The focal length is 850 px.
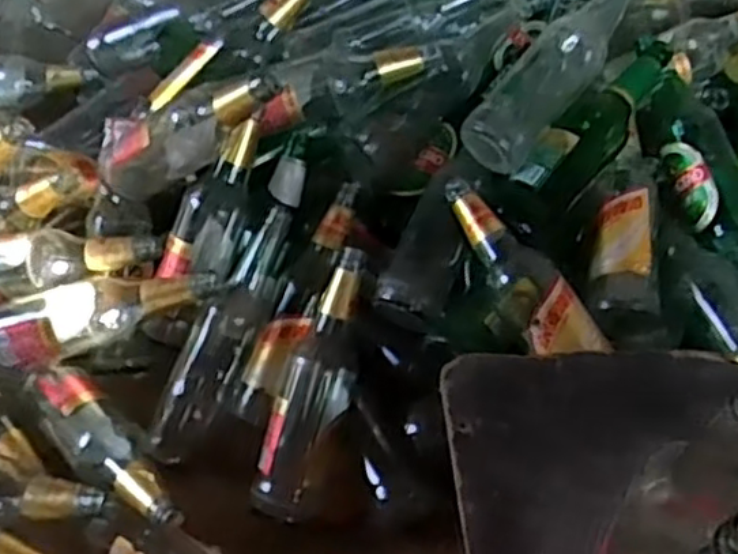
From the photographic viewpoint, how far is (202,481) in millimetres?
852

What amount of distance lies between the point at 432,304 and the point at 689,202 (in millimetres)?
293

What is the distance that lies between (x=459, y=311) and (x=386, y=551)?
24.1 centimetres

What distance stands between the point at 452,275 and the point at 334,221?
5.50 inches

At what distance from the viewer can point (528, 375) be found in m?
0.695

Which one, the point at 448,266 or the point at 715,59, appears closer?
the point at 448,266

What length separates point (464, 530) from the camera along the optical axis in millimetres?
617

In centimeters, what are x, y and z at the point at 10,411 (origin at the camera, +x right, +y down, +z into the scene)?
(-36.1, 13.5, 88.0)

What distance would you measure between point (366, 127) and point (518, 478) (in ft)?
1.501

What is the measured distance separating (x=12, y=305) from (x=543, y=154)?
554mm

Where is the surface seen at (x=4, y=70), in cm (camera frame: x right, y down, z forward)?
(-50.3, -28.7, 119.1)

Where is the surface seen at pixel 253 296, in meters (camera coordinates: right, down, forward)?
(-0.118, 0.019, 0.877)

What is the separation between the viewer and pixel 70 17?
1.355m

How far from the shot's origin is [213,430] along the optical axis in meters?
0.866

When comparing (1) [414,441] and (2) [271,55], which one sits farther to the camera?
(2) [271,55]

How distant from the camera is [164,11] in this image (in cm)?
110.8

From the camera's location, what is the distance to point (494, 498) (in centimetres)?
63.1

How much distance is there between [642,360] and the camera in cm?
71.0

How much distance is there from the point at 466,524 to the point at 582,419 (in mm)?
141

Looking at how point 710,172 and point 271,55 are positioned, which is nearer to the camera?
point 710,172

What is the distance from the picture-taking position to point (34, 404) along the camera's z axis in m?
0.882
